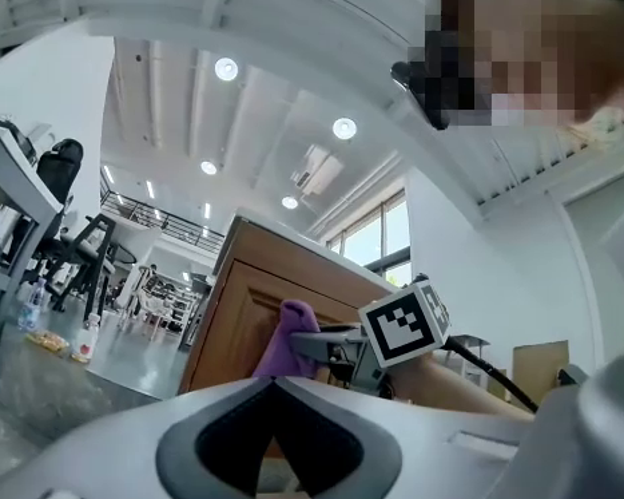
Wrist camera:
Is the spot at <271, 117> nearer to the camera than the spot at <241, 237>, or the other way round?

The spot at <241, 237>

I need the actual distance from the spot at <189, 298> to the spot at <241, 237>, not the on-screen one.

Approximately 6.42 meters

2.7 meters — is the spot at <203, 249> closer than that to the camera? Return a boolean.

False

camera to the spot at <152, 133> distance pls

Approximately 5.21 meters

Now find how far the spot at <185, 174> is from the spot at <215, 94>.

Approximately 2.98 meters

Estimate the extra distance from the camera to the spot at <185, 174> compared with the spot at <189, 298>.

Approximately 0.87 meters

